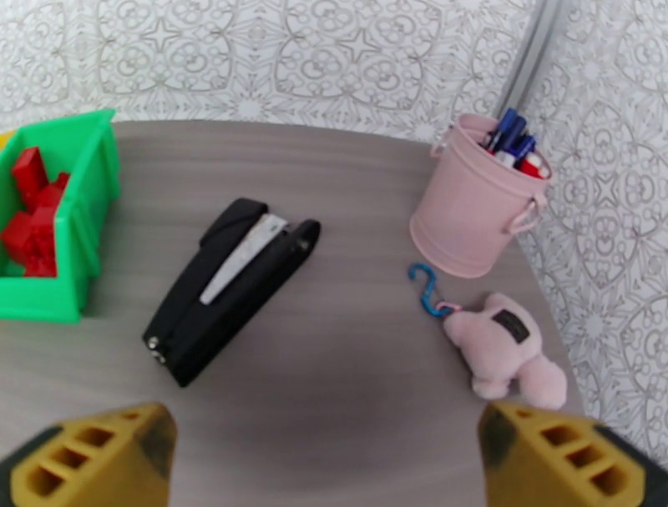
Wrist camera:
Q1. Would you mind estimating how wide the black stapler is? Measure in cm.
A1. I'd estimate 5.8cm.

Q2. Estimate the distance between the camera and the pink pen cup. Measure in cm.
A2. 25.0cm from the camera.

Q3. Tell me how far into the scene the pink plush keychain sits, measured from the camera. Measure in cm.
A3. Maybe 20.9cm.

